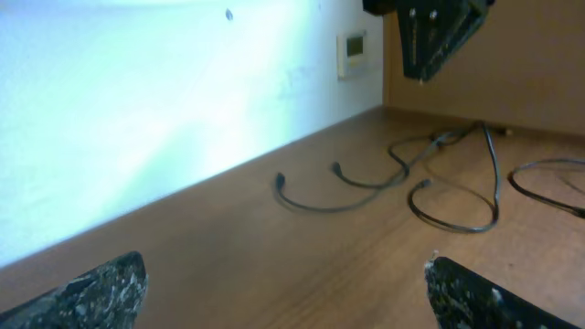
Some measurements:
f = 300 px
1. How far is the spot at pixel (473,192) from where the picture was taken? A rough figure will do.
Close to 54 centimeters.
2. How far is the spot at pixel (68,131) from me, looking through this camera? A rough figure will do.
48 centimeters or so.
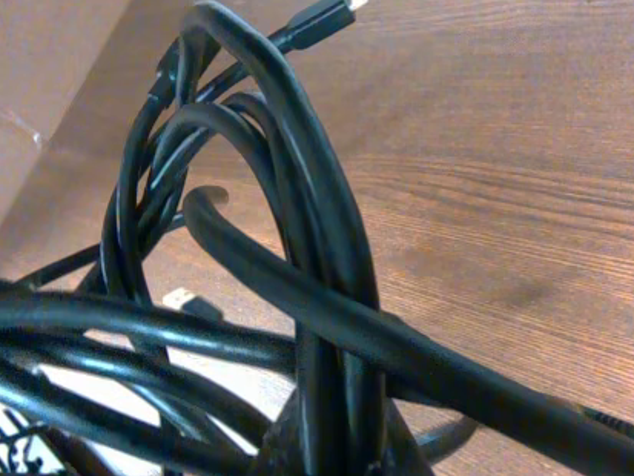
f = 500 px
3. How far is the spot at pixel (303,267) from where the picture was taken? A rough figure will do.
Close to 8 centimeters.
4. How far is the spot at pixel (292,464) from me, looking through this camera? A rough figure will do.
7 centimeters or so.
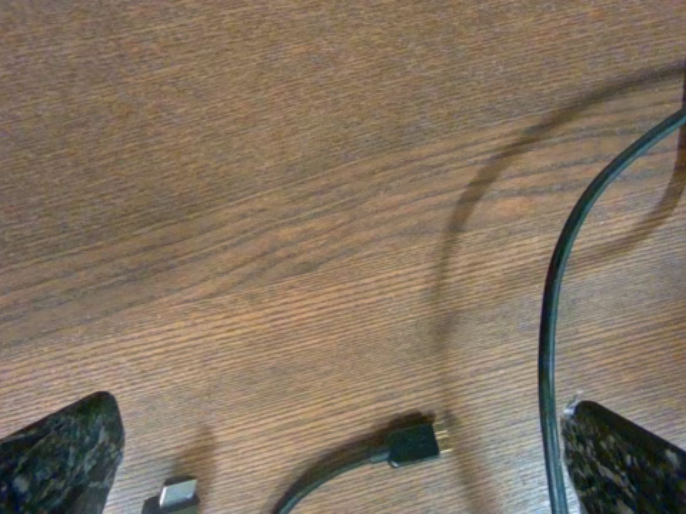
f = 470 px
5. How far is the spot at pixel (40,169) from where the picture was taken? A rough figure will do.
Close to 19 centimeters.
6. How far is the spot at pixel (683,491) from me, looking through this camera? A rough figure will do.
6 centimeters or so.
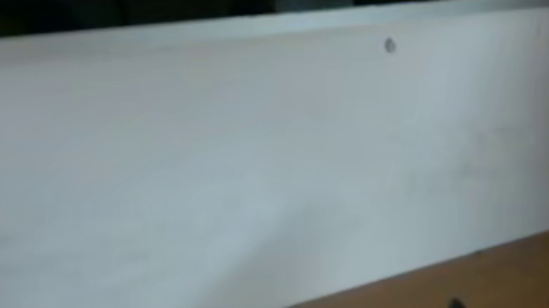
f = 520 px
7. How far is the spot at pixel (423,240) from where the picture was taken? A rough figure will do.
Close to 77 centimeters.
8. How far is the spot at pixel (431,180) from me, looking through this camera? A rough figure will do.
76 centimeters or so.
